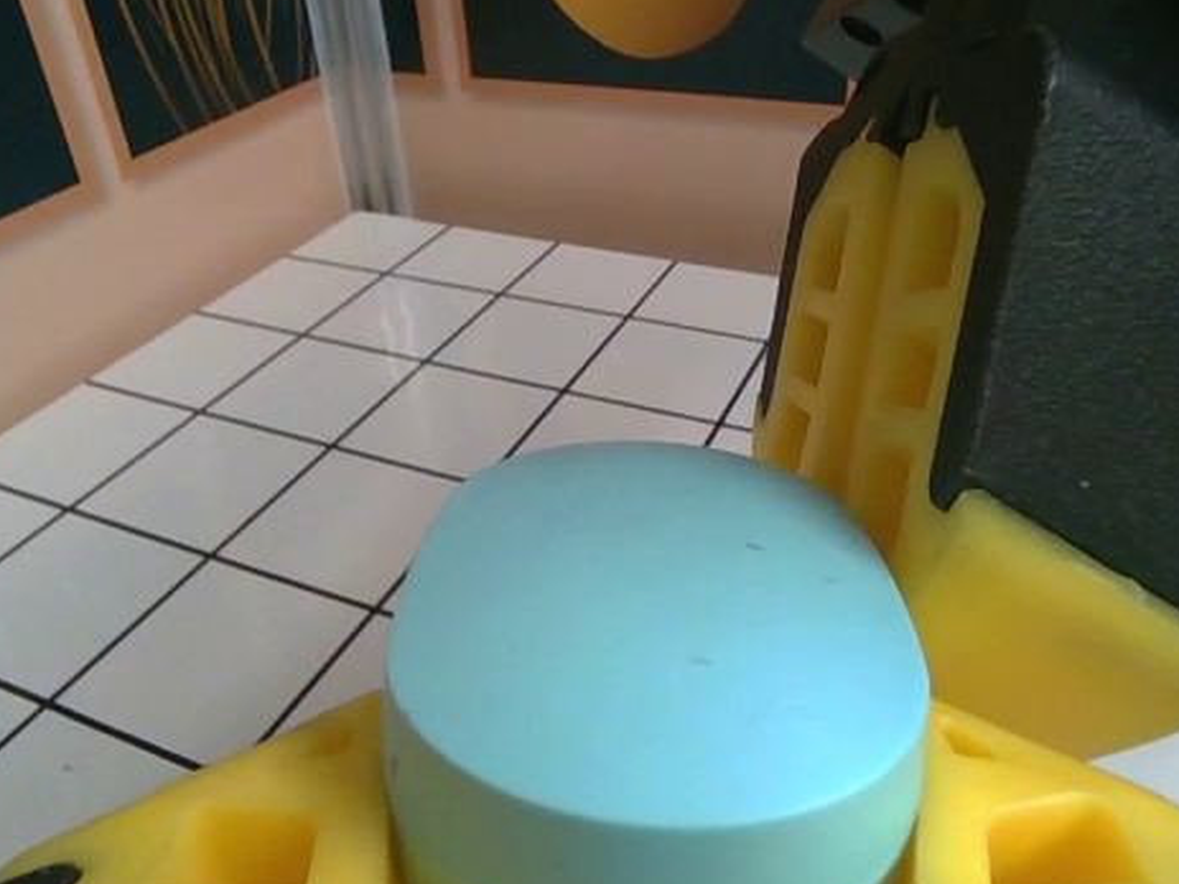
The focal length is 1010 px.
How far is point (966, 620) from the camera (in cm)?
8.6
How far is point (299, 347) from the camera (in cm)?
67.7
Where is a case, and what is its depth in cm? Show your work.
Pixel: (663, 694)
Edges: (383, 719), (925, 719)
Apparent span = 925 − 383 = 542 px
Real span ≈ 3.5 cm
Distance = focal length × real span ÷ apparent span = 1010 × 3.5 ÷ 542 = 6.5 cm
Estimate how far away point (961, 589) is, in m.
0.084
